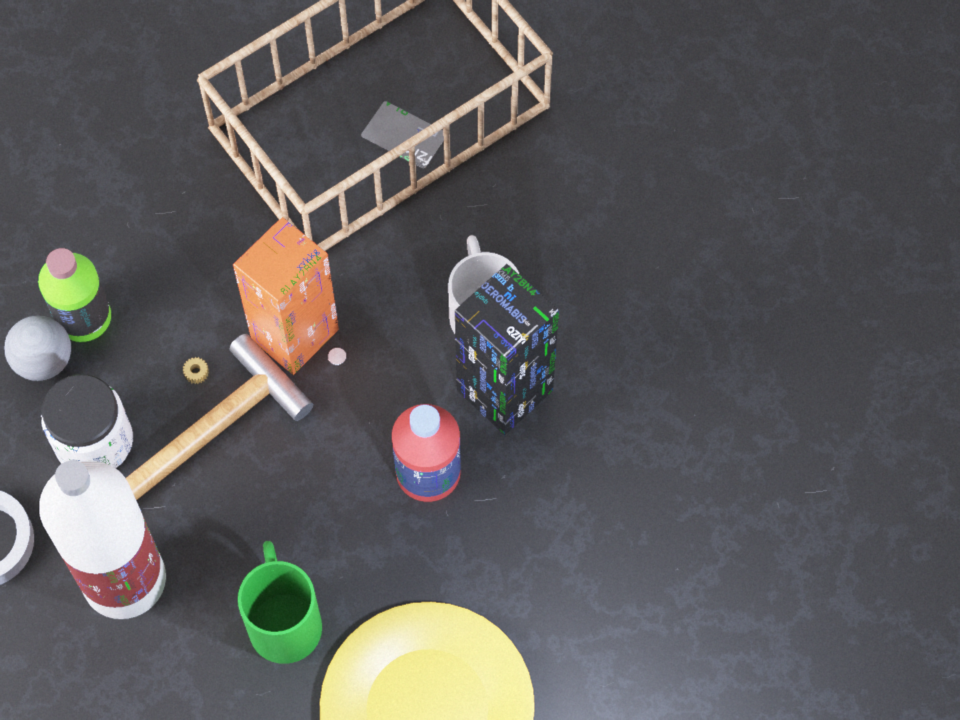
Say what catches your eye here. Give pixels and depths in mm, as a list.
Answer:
- hammer (225, 413): 2292 mm
- box (505, 348): 2118 mm

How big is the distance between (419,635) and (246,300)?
1.291 feet

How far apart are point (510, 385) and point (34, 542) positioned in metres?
0.533

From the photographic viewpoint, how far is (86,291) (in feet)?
7.434

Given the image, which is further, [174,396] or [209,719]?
[174,396]

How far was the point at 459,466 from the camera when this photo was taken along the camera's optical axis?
225.7 centimetres

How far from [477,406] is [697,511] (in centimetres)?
26.1

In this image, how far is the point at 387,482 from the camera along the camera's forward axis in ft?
7.502

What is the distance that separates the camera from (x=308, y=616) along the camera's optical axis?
6.948 ft

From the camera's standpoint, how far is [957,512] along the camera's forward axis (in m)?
2.272

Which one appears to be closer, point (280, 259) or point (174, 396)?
point (280, 259)

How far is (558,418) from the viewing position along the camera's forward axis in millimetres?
2316

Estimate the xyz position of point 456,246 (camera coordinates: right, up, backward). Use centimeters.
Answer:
(-2.6, 12.7, -239.8)

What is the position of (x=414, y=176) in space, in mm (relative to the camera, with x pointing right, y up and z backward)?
(-73, 205, -2388)

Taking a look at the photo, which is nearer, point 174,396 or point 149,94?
point 174,396

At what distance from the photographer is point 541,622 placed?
2.225 metres

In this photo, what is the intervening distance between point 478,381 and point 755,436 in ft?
1.021

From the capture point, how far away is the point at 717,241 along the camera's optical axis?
2.400 meters
